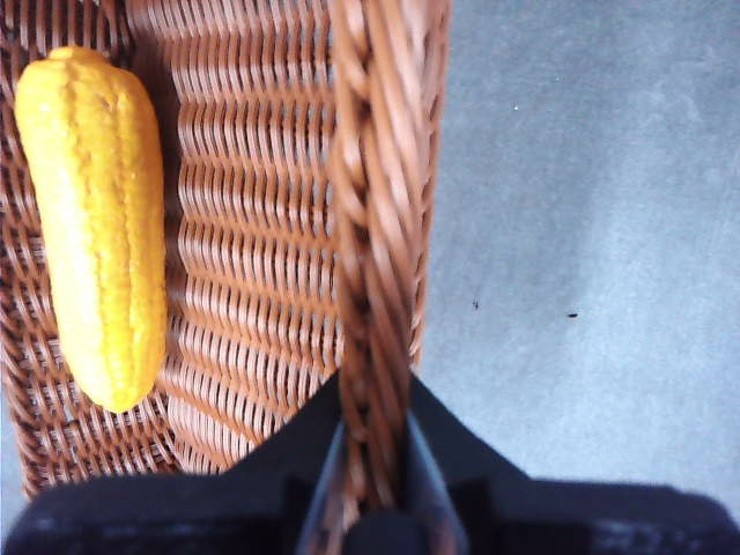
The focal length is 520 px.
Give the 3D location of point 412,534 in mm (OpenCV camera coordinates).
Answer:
(5, 36, 72)

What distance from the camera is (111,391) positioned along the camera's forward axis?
0.670 ft

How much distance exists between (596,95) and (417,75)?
0.771ft

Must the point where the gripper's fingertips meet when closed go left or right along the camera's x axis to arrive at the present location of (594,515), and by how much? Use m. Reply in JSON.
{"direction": "right", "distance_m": 0.023}

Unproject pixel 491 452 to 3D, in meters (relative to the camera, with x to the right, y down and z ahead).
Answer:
(0.019, 0.030, 0.089)

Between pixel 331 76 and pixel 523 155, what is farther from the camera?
pixel 523 155

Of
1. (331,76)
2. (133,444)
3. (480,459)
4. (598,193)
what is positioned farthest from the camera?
(598,193)

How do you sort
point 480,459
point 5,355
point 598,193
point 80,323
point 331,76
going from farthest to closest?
point 598,193 > point 5,355 > point 80,323 > point 331,76 > point 480,459

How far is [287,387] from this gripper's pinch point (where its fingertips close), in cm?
6.4

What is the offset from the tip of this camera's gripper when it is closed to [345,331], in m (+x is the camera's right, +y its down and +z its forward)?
(-0.007, -0.015, -0.032)

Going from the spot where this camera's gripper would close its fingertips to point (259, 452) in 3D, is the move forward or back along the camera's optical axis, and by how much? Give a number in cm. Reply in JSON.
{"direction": "back", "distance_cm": 4.8}

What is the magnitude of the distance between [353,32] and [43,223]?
0.159 meters

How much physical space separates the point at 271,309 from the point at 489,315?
15.3 centimetres

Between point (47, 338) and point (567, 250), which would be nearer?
point (47, 338)

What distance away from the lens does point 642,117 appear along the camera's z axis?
282 millimetres

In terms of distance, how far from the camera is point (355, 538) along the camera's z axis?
7.0 centimetres

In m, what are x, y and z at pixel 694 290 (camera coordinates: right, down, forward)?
(0.171, 0.008, 0.285)

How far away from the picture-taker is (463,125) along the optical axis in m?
0.295

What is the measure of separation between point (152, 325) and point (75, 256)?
0.125 feet

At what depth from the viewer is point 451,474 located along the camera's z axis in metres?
0.079

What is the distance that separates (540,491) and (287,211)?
0.138m

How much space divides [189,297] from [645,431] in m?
0.253

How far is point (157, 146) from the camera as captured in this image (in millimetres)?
201

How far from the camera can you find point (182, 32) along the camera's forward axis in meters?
0.195

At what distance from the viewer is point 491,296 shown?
29.9cm

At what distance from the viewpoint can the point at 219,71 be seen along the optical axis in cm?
18.7
